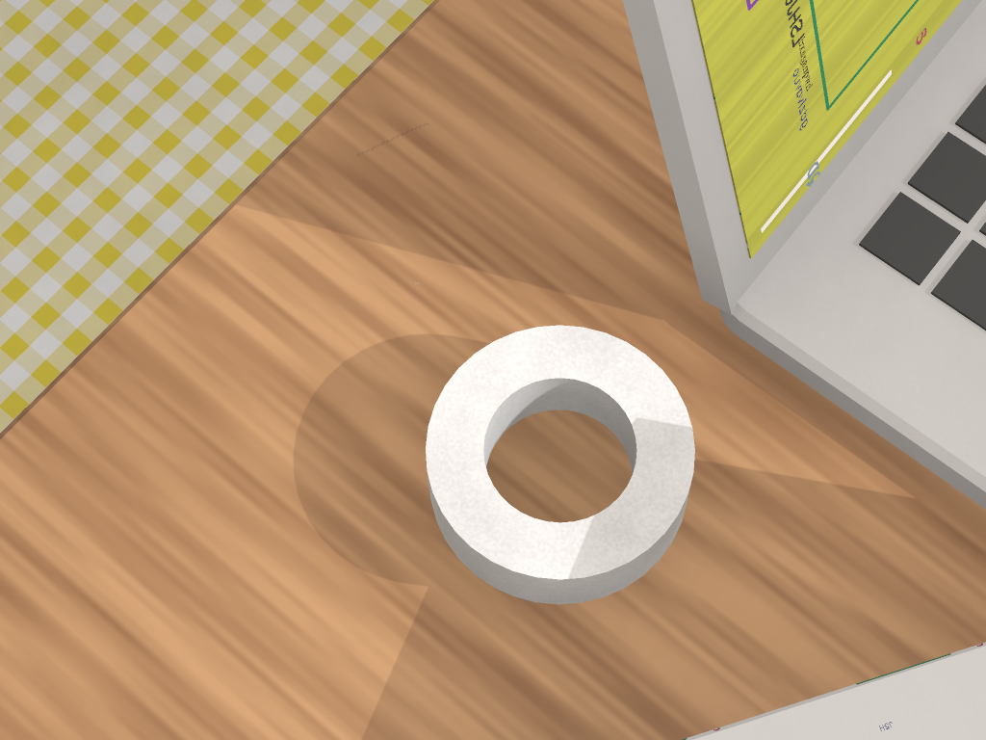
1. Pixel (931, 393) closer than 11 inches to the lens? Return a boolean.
False
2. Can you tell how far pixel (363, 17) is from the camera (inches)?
48.1 inches.
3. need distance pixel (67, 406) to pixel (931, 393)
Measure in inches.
7.4 inches.
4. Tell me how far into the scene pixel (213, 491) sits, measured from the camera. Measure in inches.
18.1 inches.
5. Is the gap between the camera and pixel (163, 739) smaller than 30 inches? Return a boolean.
True
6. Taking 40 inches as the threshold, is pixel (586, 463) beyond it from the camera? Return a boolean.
False
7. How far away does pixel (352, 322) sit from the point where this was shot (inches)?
18.7 inches.
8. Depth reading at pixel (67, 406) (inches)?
18.4 inches.
